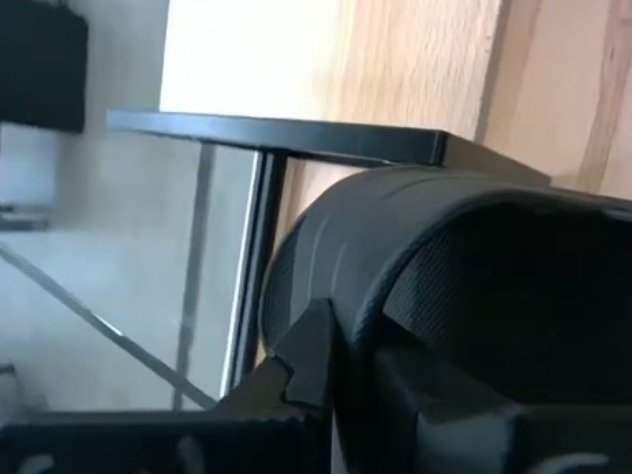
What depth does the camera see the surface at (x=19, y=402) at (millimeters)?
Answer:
About 2997 mm from the camera.
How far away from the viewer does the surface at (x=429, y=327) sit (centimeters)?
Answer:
Somewhere near 14.4 cm.
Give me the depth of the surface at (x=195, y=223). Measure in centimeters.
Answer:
Depth: 182.8 cm.
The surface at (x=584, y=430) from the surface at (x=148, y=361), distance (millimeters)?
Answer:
About 2259 mm.
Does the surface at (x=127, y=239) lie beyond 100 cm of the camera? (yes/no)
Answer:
Yes
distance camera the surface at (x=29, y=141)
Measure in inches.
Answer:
Somewhere near 108.1 in.
